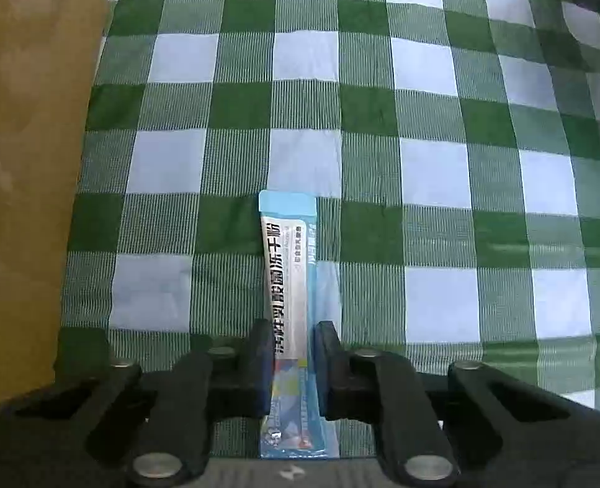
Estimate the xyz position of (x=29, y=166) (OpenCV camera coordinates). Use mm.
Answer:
(-95, -26, 141)

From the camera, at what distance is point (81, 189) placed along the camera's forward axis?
183mm

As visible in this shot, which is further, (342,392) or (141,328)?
(141,328)

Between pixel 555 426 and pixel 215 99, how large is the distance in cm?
18.1

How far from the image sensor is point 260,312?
17.3 centimetres

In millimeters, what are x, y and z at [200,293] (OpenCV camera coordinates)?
(-38, 19, 174)

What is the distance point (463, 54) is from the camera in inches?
8.26

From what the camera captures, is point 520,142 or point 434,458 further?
point 520,142

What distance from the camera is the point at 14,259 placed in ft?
0.437

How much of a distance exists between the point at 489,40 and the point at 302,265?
0.523 feet

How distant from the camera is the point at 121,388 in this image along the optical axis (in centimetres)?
8.2

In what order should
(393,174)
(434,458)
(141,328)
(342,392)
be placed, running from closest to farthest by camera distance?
(434,458) → (342,392) → (141,328) → (393,174)

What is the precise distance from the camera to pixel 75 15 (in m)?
0.165

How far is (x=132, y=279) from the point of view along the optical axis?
0.173m

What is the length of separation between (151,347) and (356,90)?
14.1 centimetres

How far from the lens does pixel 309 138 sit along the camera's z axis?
193 millimetres

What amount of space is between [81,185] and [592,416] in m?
0.196

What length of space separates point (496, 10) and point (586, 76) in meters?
0.064

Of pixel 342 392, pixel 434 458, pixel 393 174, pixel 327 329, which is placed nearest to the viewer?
pixel 434 458

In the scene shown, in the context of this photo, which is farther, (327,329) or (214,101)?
(214,101)

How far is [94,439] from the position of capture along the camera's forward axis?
66 millimetres

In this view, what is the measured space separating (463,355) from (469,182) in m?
0.075

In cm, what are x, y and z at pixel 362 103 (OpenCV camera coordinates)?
(2.8, -6.2, 19.9)
